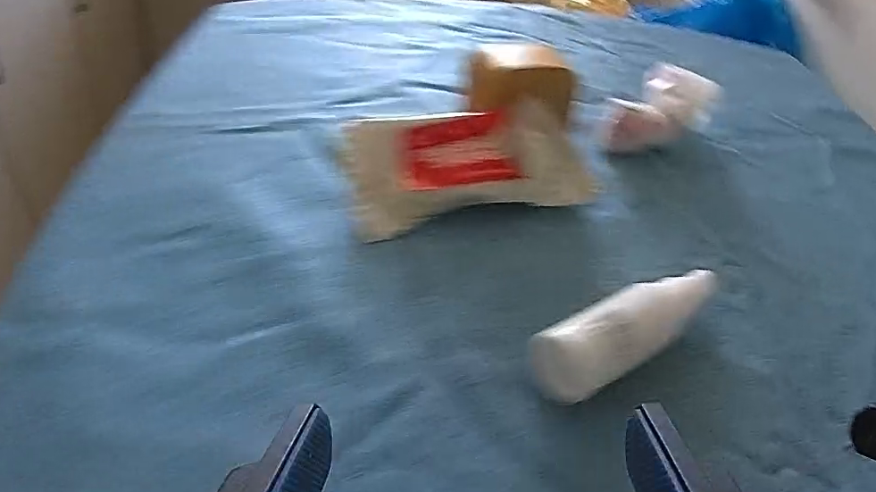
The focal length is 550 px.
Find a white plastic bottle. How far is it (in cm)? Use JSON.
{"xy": [618, 337], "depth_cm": 20.0}
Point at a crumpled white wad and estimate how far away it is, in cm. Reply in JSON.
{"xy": [658, 109], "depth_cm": 33.7}
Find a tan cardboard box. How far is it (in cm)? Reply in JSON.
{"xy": [520, 82], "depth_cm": 28.7}
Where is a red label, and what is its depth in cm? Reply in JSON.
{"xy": [462, 171], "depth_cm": 27.1}
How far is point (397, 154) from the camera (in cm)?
27.5
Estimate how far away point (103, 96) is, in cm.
114.2
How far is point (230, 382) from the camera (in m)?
0.19
